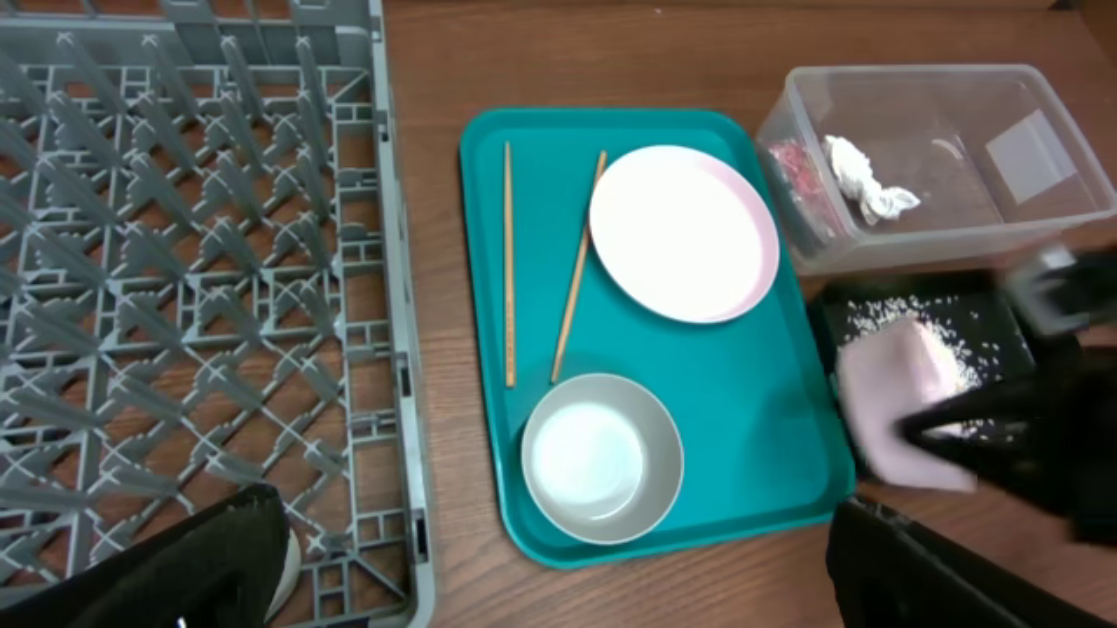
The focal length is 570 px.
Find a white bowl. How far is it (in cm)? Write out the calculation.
Pixel: (603, 443)
Opposite edges: (603, 374), (603, 543)
Span in the image = 543 - 374 = 169 px
True span ≈ 12.2 cm
Distance from the camera = focal length × true span / span in the image = 570 × 12.2 / 169 = 41.1 cm
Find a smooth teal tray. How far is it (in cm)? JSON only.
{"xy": [730, 372], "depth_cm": 50.5}
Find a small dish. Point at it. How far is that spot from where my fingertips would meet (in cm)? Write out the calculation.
Where the fingertips would meet: at (554, 516), depth ≈ 9.5 cm
Small dish: at (681, 218), depth ≈ 54.8 cm
Ahead = object depth - fingertip depth = 54.8 - 9.5 = 45.3 cm
Right of the fingertips ≈ 11.8 cm
Down from the fingertips ≈ -12.7 cm
Total distance = √(ahead² + right² + down²) = √(45.3² + 11.8² + (-12.7)²) = 48.5 cm
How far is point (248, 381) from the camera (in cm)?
41.8
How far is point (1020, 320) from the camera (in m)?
0.589
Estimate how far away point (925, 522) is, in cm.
48.9
